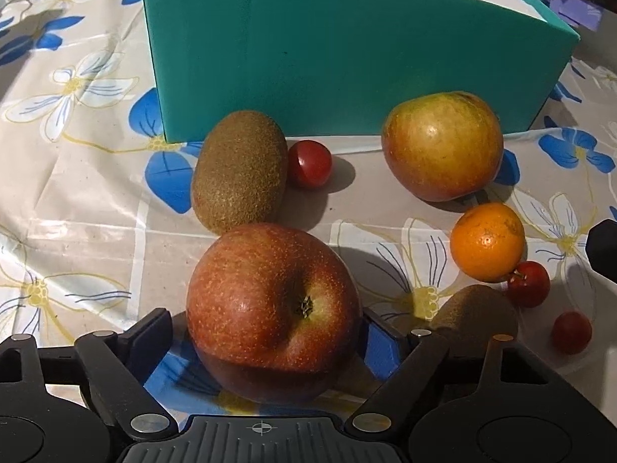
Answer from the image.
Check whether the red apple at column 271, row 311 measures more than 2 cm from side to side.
Yes.
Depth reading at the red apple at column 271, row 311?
It's about 10.8 cm away.
